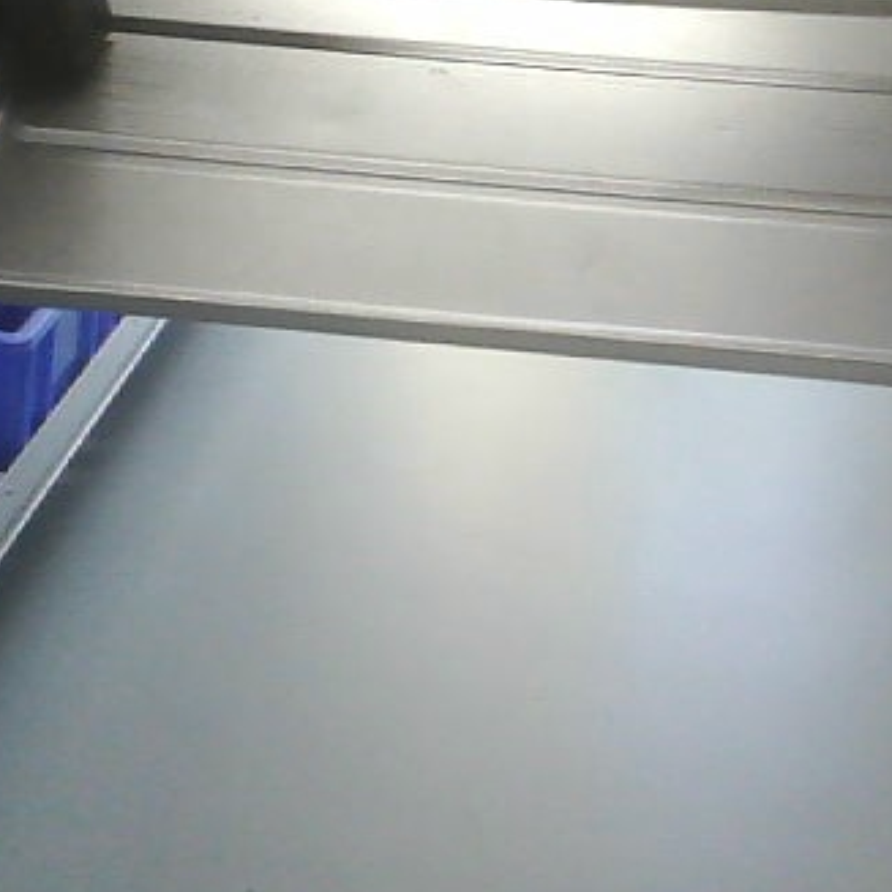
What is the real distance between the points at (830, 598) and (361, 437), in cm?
70.8
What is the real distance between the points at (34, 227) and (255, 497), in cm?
156.5
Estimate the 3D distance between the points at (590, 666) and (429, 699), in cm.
18.2
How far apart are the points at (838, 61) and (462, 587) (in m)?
1.358
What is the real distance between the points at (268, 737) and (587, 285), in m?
1.248
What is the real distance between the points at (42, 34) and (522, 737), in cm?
120.0
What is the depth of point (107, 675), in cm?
149.0
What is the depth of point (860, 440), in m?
1.908
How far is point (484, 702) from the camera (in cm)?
141.7
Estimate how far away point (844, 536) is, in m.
1.691
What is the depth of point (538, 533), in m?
1.719
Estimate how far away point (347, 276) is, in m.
0.258
